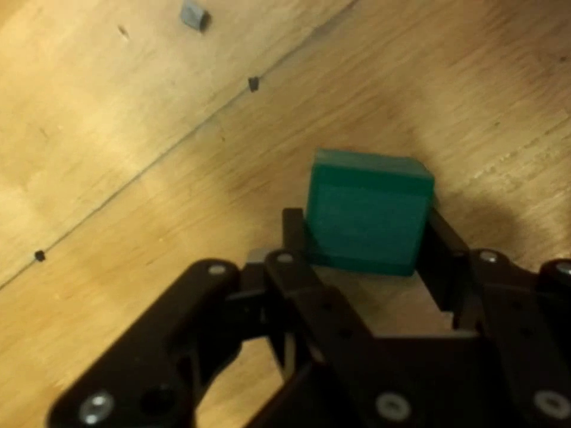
Query: What's the camera-distance offset of the spot at (7, 33) beyond the green cube at (368, 214)?
Result: 63 mm
Query: From the camera's point of view, is the spot at (338, 300) or the spot at (532, 184) farther away?
Result: The spot at (532, 184)
Query: Do you think the spot at (176, 252) or the spot at (551, 63) is closer to the camera?
Result: The spot at (551, 63)
Query: The spot at (464, 123) closer than 80 mm to the lens? Return a boolean.
Result: False
Query: Estimate depth: the spot at (248, 225).
Result: 217 mm
